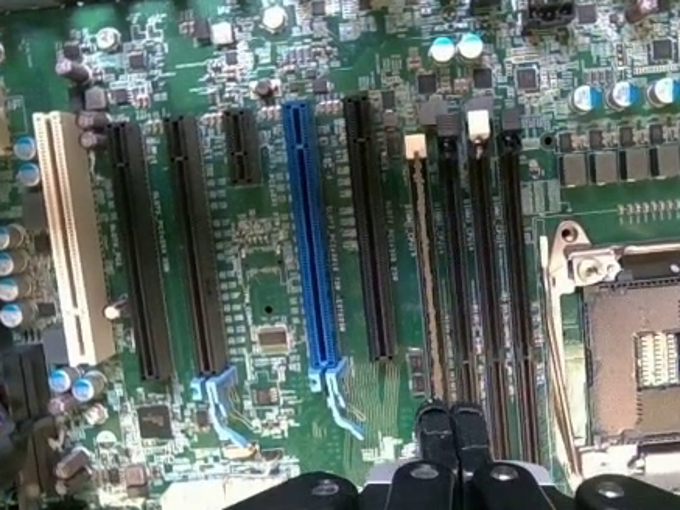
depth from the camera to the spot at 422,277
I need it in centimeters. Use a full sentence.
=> In this image, the depth of the spot at 422,277 is roughly 21.1 centimetres.
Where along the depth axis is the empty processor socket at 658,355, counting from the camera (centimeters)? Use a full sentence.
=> In this image, the depth of the empty processor socket at 658,355 is roughly 20.3 centimetres.
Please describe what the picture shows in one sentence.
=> The picture shows a green computer motherboard with black, blue and cream slots, a processor socket on the right, and a black gripper reaching in from the bottom edge.
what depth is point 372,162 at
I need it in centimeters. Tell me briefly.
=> The z-distance from the camera to point 372,162 is 20.4 centimetres.
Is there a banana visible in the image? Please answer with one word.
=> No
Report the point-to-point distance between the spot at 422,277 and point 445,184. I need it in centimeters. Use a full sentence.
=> The spot at 422,277 and point 445,184 sit about 3.3 centimetres from each other.
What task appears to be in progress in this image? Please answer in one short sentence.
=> A gripper appears to be working at the memory slots of a computer motherboard.
